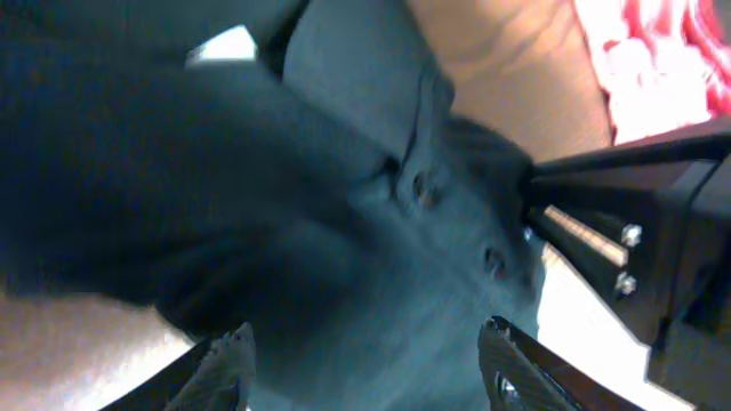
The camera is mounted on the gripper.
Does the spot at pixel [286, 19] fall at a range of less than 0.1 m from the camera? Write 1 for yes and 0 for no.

0

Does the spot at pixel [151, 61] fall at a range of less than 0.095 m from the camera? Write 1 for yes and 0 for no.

0

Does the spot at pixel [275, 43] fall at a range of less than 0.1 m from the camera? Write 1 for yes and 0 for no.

0

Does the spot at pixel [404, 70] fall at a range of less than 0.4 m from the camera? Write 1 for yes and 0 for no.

1

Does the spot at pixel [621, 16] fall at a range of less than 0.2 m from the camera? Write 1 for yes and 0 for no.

0

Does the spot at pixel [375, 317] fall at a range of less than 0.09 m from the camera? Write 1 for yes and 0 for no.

0

